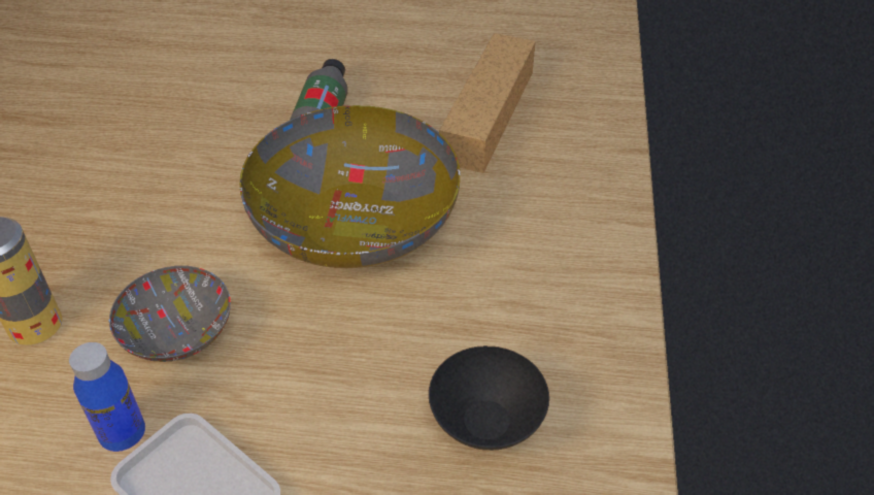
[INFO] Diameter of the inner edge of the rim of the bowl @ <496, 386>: 4.2 inches
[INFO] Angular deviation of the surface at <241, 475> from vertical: 90 degrees
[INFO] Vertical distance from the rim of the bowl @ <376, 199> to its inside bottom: 2.6 inches
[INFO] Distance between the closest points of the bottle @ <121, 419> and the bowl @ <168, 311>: 1.4 inches
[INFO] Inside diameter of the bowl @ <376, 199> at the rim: 9.1 inches
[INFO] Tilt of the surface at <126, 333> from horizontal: 49 degrees
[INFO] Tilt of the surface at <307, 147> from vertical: 43 degrees
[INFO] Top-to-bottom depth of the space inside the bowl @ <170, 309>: 1.5 inches
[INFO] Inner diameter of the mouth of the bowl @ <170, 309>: 4.5 inches
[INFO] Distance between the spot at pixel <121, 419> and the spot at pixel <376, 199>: 15.0 inches
